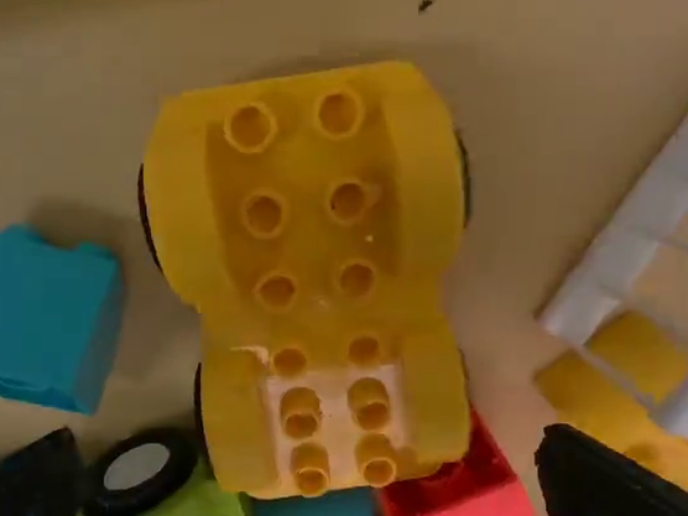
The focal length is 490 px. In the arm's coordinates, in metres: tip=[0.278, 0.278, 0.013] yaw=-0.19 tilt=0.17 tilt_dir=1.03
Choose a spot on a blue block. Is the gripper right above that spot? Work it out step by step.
Blue block: at (17, 322)
Going straight down, the gripper lands at: (309, 424)
Offset right in the image ≈ -0.059 m
Offset up in the image ≈ 0.023 m
Image right, in the arm's axes = (cos(yaw), sin(yaw)) = (cos(-0.19), sin(-0.19)) = (0.982, -0.189)
Image up, in the arm's axes = (-sin(yaw), cos(yaw)) = (0.189, 0.982)
Move = offset right × image right + offset up × image up = -0.059 × (0.982, -0.189) + 0.023 × (0.189, 0.982) = (-0.054, 0.034) m
Target = tip + move = (0.278, 0.278) + (-0.054, 0.034) = (0.224, 0.312) m
Length of the move = √((-0.054)² + 0.034²) = 0.064 m
Lined up (within 0.02 m)? 0.064 ≥ 0.02, so no
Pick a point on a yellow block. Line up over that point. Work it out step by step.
Yellow block: at (306, 193)
Going straight down, the gripper lands at: (309, 424)
Offset right in the image ≈ 0.000 m
Offset up in the image ≈ 0.049 m
Image right, in the arm's axes = (cos(yaw), sin(yaw)) = (cos(-0.19), sin(-0.19)) = (0.982, -0.189)
Image up, in the arm's axes = (-sin(yaw), cos(yaw)) = (0.189, 0.982)
Move = offset right × image right + offset up × image up = 0.000 × (0.982, -0.189) + 0.049 × (0.189, 0.982) = (0.009, 0.048) m
Target = tip + move = (0.278, 0.278) + (0.009, 0.048) = (0.287, 0.326) m
Length of the move = √(0.009² + 0.048²) = 0.049 m
Lined up before the move (within 0.02 m)? 0.049 ≥ 0.02, so no
